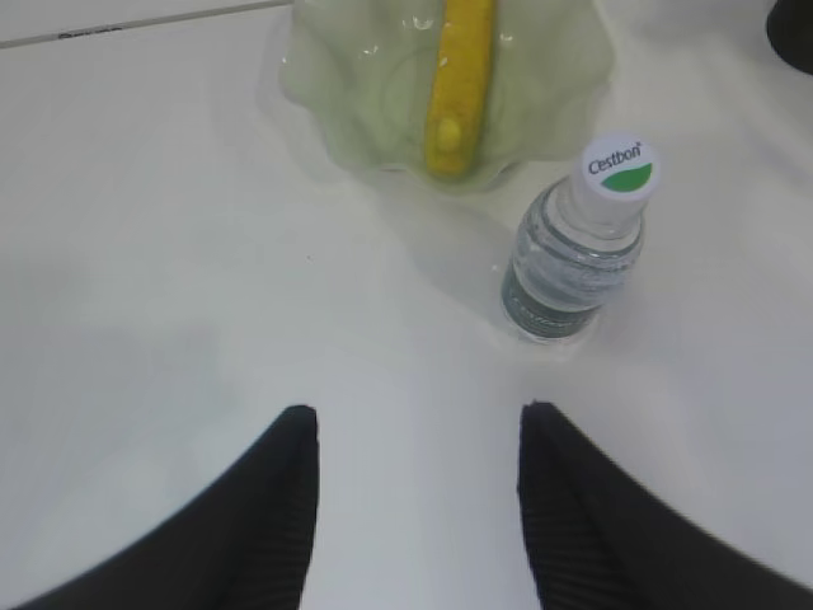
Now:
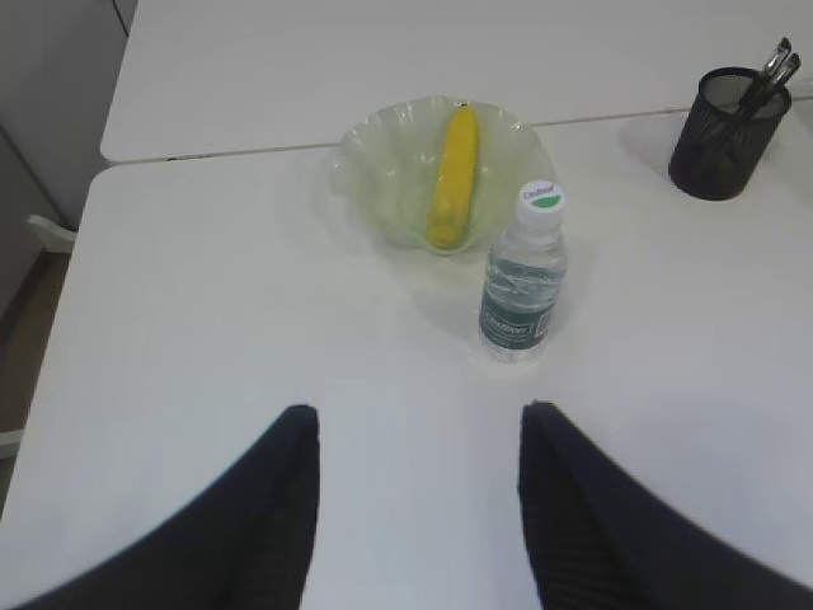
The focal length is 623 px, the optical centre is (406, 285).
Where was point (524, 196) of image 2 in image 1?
[589, 168]
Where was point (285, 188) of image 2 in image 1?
[223, 79]
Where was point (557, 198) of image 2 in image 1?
[645, 172]
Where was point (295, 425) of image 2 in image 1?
on the gripper
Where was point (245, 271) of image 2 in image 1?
[177, 213]
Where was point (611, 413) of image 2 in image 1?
[678, 416]
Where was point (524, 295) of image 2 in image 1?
[572, 295]
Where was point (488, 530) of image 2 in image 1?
[515, 588]
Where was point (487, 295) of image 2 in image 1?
[516, 279]
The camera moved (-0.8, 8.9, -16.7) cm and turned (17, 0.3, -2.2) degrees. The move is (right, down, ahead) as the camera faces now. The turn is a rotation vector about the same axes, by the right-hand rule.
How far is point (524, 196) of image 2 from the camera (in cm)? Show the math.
In image 1: (589, 168)
Lens distortion: small
With the camera's turn undone = (589, 168) rotated by (-17, -0.3, 2.2) degrees = (584, 361)
Parallax in y = 361 - 196 = 165 px
Pixels from centre = 361 - 285 = 76 px
Depth = (focal length · move down - pixels from centre · move ahead) / parallax = (623 · 8.9 - 76 · (-16.7)) / 165 = (5544.7 - (-1269.2)) / 165 = 6813.9 / 165 = 41.3 cm
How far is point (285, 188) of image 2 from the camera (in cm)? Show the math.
In image 1: (223, 79)
Lens distortion: small
With the camera's turn undone = (223, 79) rotated by (-17, -0.3, 2.2) degrees = (233, 264)
Parallax in y = 264 - 188 = 76 px
Pixels from centre = 264 - 285 = -21 px
Depth = (focal length · move down - pixels from centre · move ahead) / parallax = (623 · 8.9 - (-21) · (-16.7)) / 76 = (5544.7 - 350.7) / 76 = 5194 / 76 = 68.3 cm
